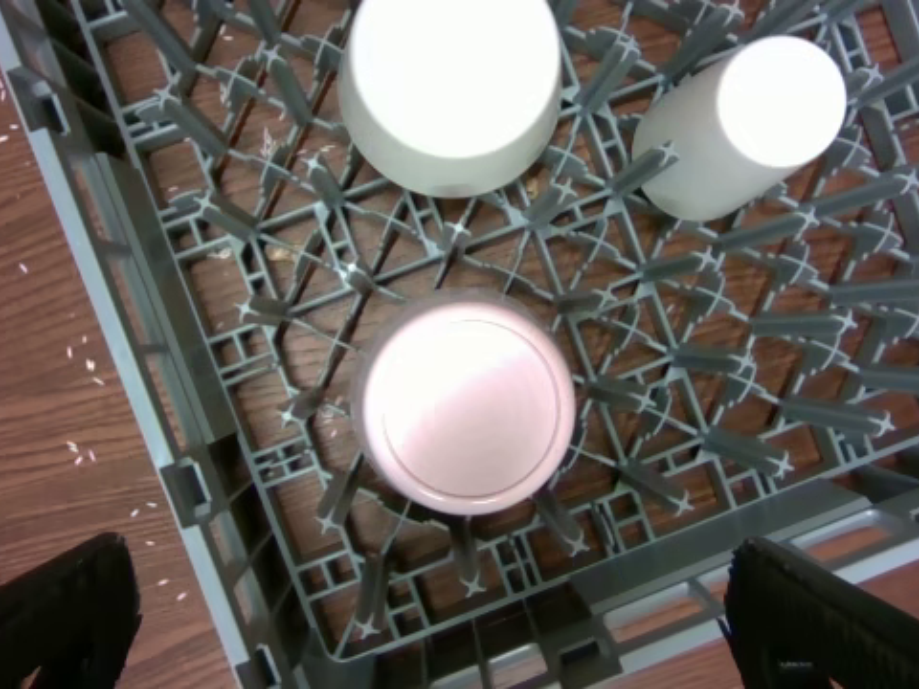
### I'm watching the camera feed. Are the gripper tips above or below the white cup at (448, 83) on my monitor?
The gripper tips appear below the white cup at (448, 83) in the picture.

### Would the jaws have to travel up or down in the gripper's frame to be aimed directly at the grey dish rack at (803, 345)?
It's down in the gripper's frame.

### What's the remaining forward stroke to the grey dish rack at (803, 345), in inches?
10.5 inches in the pointing direction.

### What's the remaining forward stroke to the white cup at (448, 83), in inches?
9.2 inches in the pointing direction.

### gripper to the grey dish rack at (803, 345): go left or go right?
Going by the photo, right.

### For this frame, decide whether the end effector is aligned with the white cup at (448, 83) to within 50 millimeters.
No.

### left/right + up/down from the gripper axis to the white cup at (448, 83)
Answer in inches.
It's 0.3 inches to the right and 2.4 inches up.

